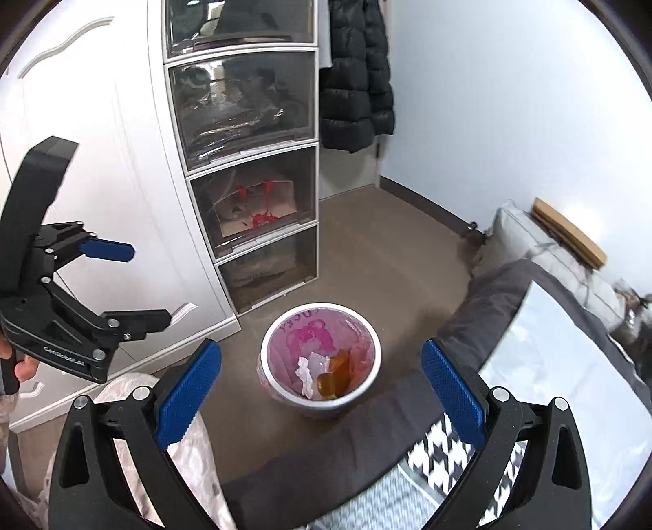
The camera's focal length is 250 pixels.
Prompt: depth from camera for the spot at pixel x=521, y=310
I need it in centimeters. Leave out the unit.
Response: 30.1

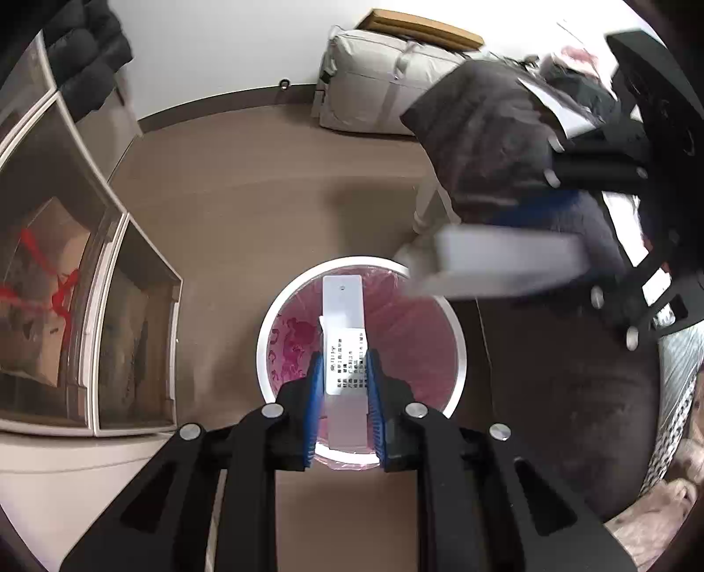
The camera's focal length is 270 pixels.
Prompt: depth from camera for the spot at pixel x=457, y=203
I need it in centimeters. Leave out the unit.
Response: 34.3

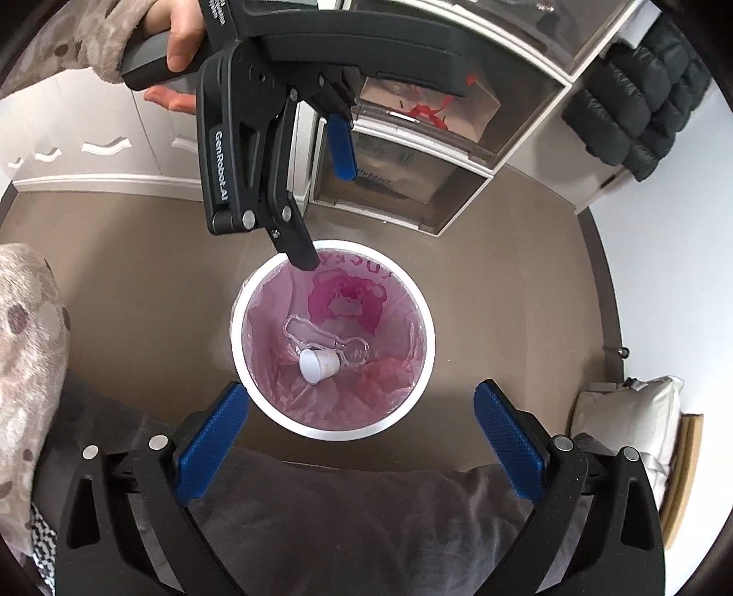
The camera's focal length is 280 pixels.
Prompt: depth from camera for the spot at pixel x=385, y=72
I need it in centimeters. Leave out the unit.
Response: 7.7

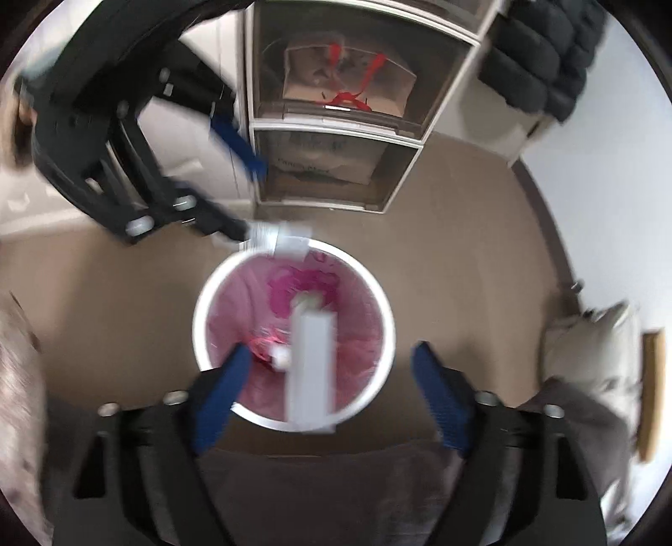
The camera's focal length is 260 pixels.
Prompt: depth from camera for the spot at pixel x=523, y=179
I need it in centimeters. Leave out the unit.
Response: 98.9

